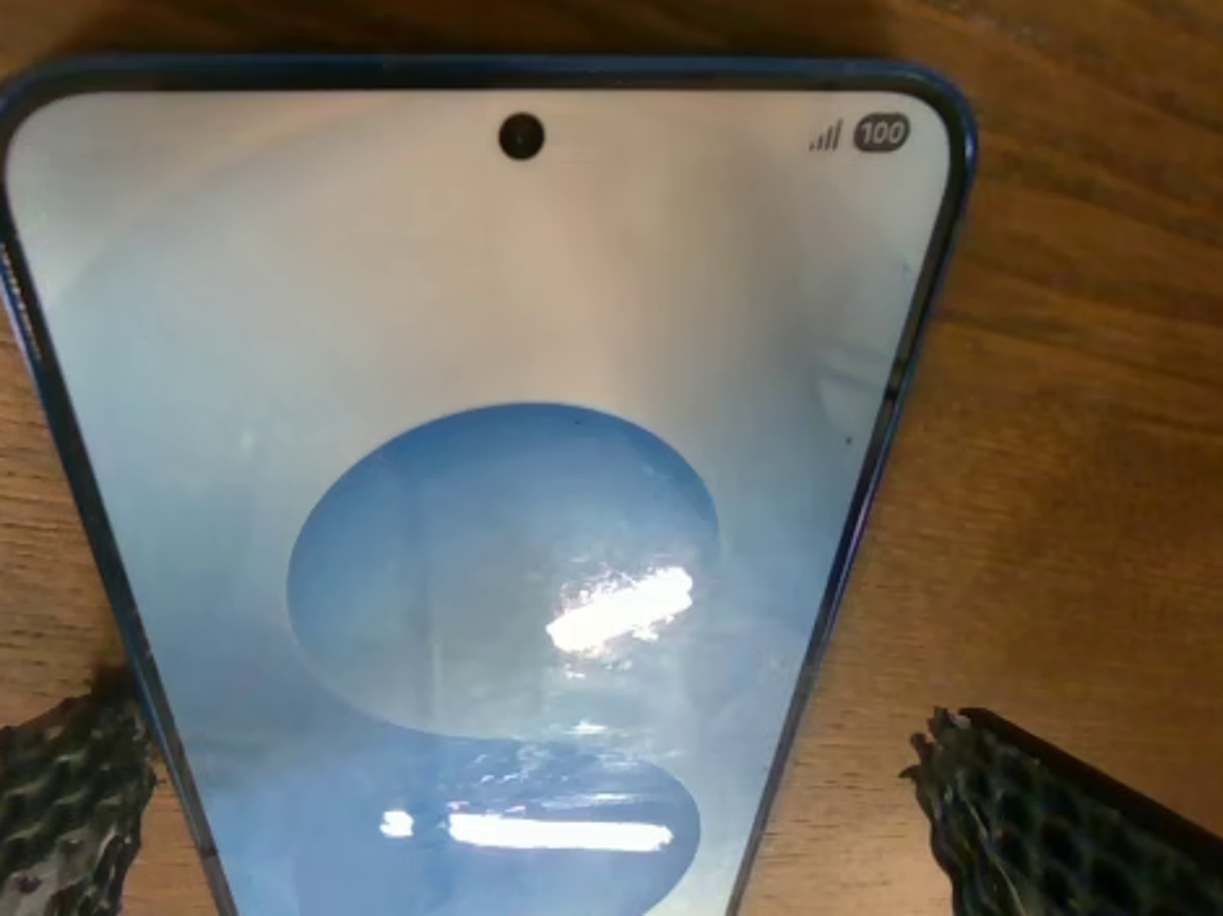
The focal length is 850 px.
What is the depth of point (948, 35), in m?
0.074
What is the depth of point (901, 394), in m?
0.090
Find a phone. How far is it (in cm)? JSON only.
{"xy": [472, 313], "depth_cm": 7.5}
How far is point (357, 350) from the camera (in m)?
0.075
